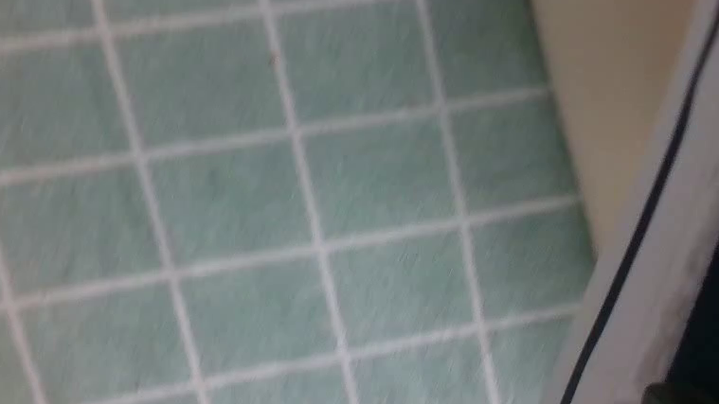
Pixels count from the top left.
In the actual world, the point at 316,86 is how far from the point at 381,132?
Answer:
Around 2.5 cm.
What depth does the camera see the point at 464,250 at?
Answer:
Around 28.1 cm.
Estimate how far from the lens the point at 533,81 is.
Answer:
Around 27.8 cm.
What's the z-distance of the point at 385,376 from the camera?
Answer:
Around 28.3 cm.
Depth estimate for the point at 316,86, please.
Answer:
Around 26.7 cm.
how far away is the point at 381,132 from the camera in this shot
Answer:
Around 27.2 cm.
